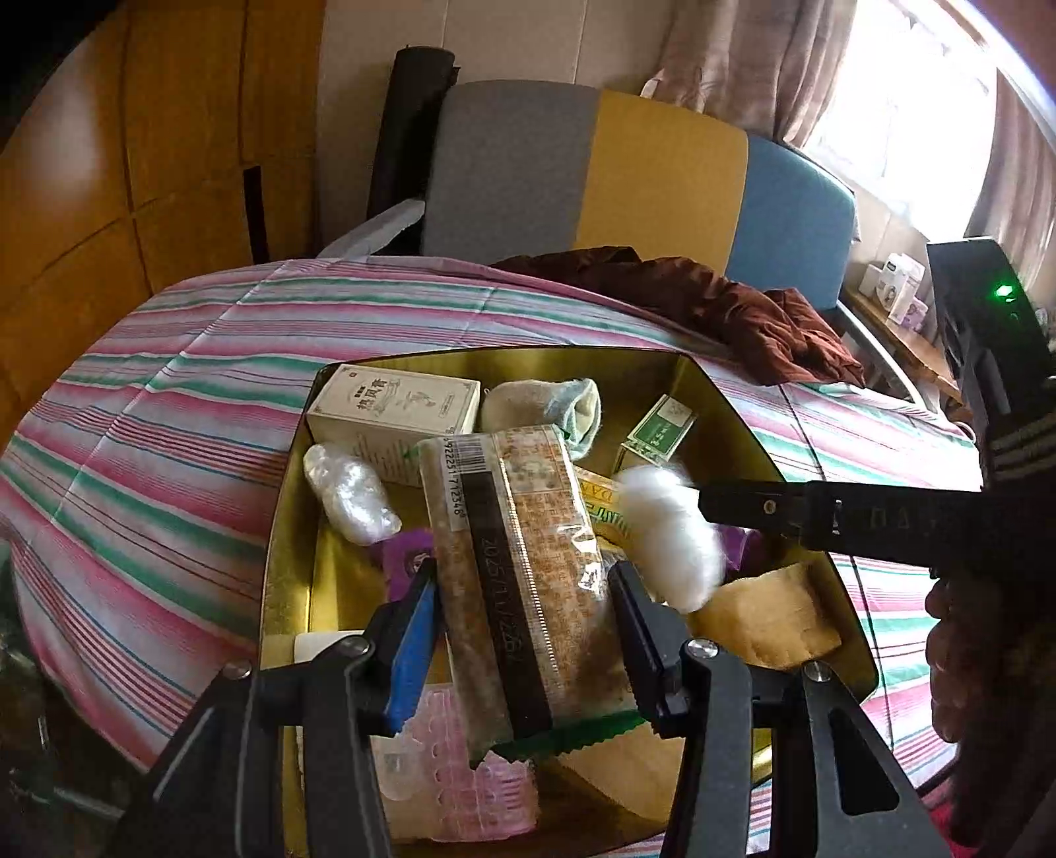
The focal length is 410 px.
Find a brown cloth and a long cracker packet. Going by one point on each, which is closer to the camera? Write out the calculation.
Brown cloth: at (726, 309), depth ≈ 39.2 cm
Long cracker packet: at (521, 561), depth ≈ 10.6 cm
Depths: 10.6 < 39.2
Answer: long cracker packet
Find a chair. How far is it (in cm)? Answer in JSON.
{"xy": [627, 177], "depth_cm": 73.8}
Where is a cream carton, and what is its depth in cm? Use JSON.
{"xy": [392, 412], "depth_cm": 21.9}
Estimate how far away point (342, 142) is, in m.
0.897
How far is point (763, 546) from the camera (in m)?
0.206
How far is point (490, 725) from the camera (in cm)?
8.5
